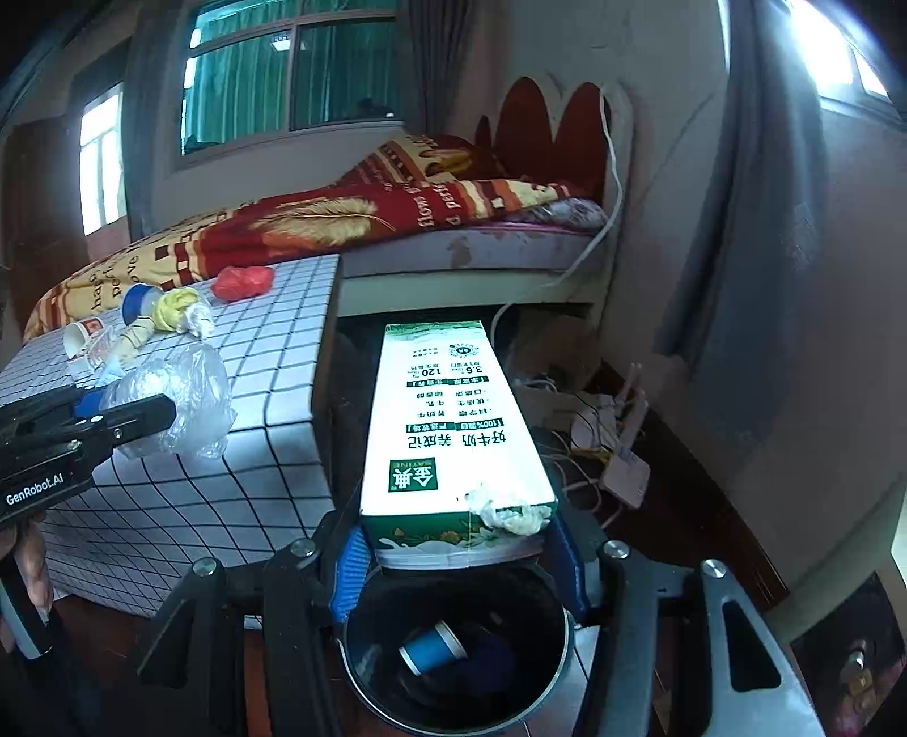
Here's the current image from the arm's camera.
Q: The green-and-white carton located at (452, 449) remains still. In the picture, must the black bucket located at (505, 602) travel down or up to get to it?
A) down
B) up
A: B
Q: To reach the black bucket located at (505, 602), which is stationary, would the green-and-white carton located at (452, 449) move closer to the camera or farther from the camera?
A) farther
B) closer
A: A
Q: Is the green-and-white carton located at (452, 449) under 0.092 m wide?
A) Yes
B) No
A: A
